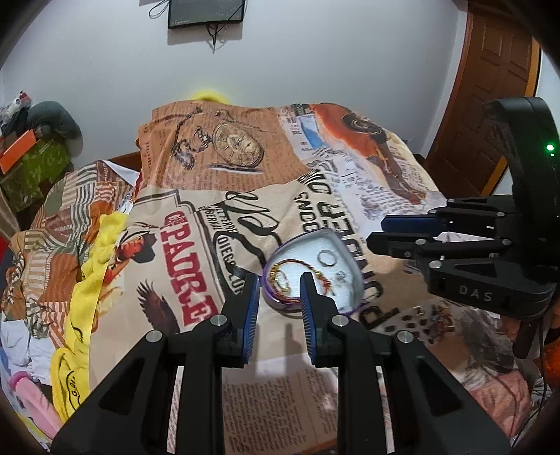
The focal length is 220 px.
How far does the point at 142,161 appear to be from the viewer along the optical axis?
1.283 feet

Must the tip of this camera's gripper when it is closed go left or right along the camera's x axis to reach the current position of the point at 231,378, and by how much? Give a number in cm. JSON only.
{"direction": "left", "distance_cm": 4.1}

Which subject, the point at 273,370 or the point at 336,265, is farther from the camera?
the point at 336,265

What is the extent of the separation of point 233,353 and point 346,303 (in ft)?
0.494

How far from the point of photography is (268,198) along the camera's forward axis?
35.8 centimetres

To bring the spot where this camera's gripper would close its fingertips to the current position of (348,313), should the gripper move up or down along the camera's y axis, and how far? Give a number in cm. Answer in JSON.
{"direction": "down", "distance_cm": 4.6}

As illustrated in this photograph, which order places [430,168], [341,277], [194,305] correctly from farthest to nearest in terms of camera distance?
[430,168], [341,277], [194,305]

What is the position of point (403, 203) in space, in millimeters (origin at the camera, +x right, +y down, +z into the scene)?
(206, -37, 318)

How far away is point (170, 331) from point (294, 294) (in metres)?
0.125

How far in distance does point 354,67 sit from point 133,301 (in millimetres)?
1624

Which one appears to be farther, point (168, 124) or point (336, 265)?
point (168, 124)

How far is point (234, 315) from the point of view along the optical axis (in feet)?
0.280

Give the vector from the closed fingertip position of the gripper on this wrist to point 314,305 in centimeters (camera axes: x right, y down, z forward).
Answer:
(1.6, 0.2, -3.8)

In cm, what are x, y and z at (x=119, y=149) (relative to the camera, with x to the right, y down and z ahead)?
(-106.2, -49.8, 105.9)

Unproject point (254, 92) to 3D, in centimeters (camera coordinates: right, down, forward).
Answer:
(-16.0, -80.8, 112.4)

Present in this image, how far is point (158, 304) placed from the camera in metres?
0.180

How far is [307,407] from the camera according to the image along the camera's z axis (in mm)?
132

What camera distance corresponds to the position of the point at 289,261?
220mm

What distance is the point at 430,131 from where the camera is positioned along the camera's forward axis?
1649mm

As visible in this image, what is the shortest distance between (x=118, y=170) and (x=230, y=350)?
81.8 centimetres

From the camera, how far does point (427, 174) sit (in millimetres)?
544

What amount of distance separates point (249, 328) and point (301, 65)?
1.418 m

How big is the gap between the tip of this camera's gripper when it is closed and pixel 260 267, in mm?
100

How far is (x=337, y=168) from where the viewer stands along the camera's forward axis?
38.7 centimetres

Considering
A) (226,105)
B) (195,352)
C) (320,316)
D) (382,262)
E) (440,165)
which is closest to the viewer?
(195,352)

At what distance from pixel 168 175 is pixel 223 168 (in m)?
0.114

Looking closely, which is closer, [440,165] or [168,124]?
[168,124]
